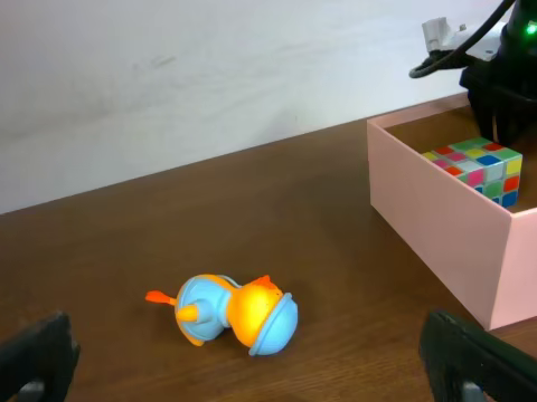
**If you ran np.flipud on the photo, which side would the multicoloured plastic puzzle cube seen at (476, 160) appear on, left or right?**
right

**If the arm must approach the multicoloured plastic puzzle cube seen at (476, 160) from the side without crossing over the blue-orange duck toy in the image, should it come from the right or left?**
right

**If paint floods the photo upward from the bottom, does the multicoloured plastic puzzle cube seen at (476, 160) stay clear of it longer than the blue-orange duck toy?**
yes

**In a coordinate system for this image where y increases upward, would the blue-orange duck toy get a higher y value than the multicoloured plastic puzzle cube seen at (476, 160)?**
no

